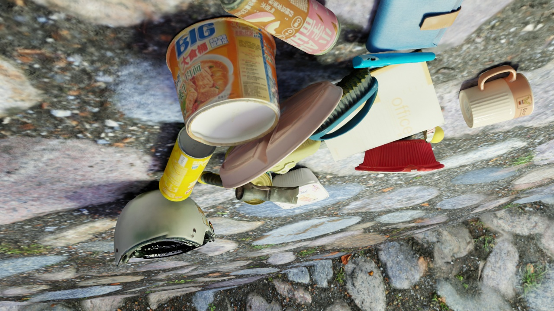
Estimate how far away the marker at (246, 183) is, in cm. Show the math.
Edges: (223, 187), (271, 183)
True span across the line of sight: about 12.3 cm
Apparent span = sqrt((271 - 223)^2 + (187 - 183)^2) = 48 px
Focal length: about 400 px
Distance = focal length * true span / apparent span = 400 * 12.3 / 48 = 102.5 cm
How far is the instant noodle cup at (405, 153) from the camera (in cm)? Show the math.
Edges: (354, 169), (444, 165)
True span across the line of sight: about 20.0 cm
Apparent span = sqrt((444 - 354)^2 + (169 - 165)^2) = 90 px
Distance = focal length * true span / apparent span = 400 * 20.0 / 90 = 88.9 cm
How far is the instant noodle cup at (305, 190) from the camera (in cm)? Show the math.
Edges: (273, 202), (324, 188)
True span across the line of sight: about 14.1 cm
Apparent span = sqrt((324 - 273)^2 + (202 - 188)^2) = 53 px
Distance = focal length * true span / apparent span = 400 * 14.1 / 53 = 106.4 cm
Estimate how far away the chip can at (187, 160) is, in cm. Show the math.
Edges: (198, 141), (166, 198)
True span across the line of sight: about 12.7 cm
Apparent span = sqrt((198 - 166)^2 + (198 - 141)^2) = 65 px
Distance = focal length * true span / apparent span = 400 * 12.7 / 65 = 78.2 cm
